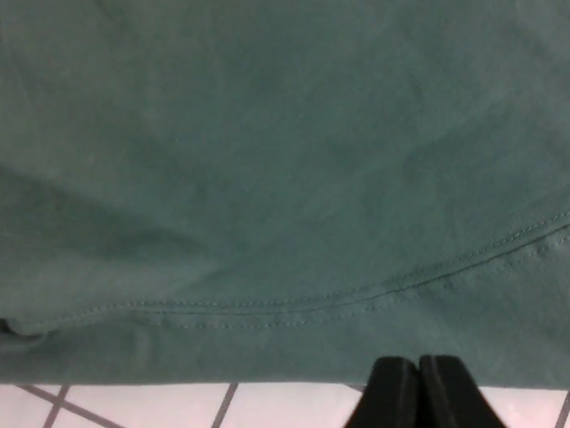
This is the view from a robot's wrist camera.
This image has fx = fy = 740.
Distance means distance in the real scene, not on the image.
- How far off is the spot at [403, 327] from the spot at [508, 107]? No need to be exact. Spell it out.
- Eight centimetres.
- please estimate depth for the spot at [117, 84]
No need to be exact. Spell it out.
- Twenty-five centimetres.
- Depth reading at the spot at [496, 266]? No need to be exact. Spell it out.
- Twenty-two centimetres.
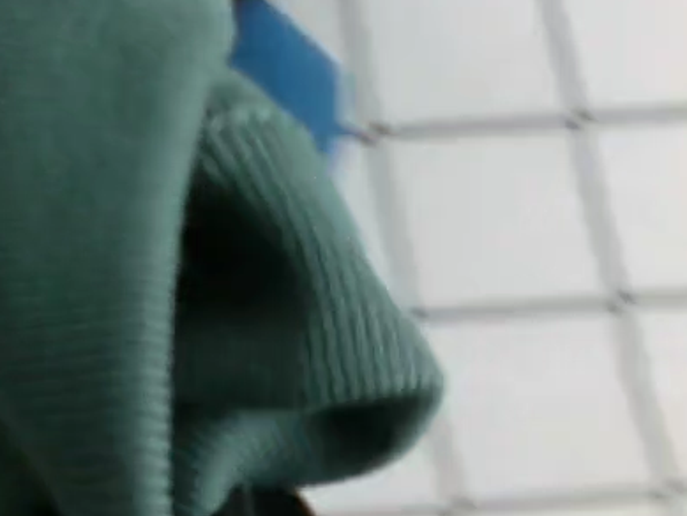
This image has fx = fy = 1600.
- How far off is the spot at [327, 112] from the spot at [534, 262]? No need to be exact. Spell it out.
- Six centimetres.
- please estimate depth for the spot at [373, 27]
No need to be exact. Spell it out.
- Thirty-six centimetres.
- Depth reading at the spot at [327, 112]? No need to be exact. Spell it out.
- Thirty-three centimetres.
